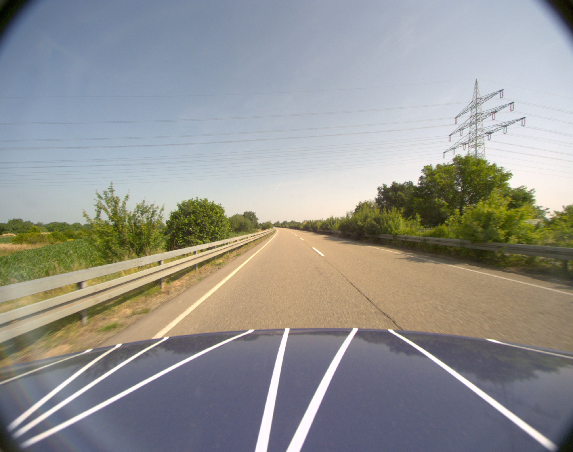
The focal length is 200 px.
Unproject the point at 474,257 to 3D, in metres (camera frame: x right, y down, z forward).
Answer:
(7.11, 1.11, 7.63)

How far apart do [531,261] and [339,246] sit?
9593 mm

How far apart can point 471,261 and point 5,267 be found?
2642 cm

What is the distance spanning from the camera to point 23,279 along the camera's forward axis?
37.5 feet

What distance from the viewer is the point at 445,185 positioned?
133 ft

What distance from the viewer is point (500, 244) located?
6.68m

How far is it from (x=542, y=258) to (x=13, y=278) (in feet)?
74.7

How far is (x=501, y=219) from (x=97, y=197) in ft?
53.2

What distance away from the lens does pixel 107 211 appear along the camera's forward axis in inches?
371

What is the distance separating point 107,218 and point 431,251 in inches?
583

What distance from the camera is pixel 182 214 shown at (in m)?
12.8

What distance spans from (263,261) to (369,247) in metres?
7.73

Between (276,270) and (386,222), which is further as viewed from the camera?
(386,222)

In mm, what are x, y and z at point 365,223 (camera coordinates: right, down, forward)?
(7054, -431, 18281)

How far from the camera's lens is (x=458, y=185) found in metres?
43.5

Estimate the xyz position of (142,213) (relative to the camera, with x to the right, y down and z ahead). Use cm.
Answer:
(-700, -71, 970)

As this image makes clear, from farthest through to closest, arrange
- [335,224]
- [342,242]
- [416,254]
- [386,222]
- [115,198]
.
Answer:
[335,224]
[342,242]
[386,222]
[416,254]
[115,198]

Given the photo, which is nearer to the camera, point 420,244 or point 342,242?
point 420,244

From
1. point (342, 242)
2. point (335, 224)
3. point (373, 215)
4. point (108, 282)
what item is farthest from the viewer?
point (335, 224)

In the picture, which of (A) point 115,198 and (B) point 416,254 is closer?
(A) point 115,198

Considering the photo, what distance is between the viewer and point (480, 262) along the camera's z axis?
289 inches

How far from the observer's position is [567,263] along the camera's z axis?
502 centimetres

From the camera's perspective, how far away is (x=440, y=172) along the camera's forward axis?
44.5 m
